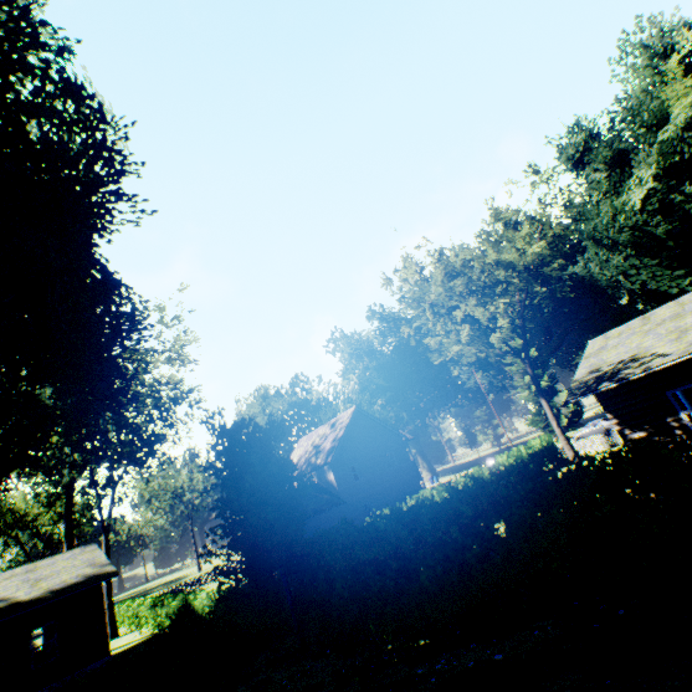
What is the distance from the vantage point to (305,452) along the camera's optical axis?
1694 inches

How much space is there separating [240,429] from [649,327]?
1741 cm

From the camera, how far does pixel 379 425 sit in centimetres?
4207

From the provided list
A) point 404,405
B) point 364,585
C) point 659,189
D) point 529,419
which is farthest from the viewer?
point 404,405

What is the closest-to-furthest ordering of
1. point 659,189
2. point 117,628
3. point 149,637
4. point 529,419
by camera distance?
point 149,637
point 117,628
point 659,189
point 529,419

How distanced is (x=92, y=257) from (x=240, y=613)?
1433 cm

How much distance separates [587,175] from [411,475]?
48.9 metres

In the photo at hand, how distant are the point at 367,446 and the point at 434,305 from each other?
15.3 m

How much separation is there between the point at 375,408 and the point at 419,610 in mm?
67623

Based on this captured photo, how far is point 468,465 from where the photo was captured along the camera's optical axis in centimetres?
8138

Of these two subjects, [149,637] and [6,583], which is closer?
[6,583]

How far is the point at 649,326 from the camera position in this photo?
1731 centimetres

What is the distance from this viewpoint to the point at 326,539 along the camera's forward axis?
49.5 feet

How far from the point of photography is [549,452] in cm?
3506

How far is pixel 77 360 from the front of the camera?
14.9 metres

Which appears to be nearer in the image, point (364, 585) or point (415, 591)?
point (415, 591)

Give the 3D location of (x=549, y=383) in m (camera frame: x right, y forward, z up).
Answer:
(28.10, 56.70, -5.11)

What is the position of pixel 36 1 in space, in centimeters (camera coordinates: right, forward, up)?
(-1014, 1221, 1126)

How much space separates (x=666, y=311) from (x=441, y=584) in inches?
605

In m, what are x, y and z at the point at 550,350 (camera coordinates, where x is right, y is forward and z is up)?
(36.16, 72.35, -0.81)

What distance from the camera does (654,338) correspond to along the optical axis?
15775 mm

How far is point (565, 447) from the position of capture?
109 ft

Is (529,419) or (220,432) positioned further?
(529,419)
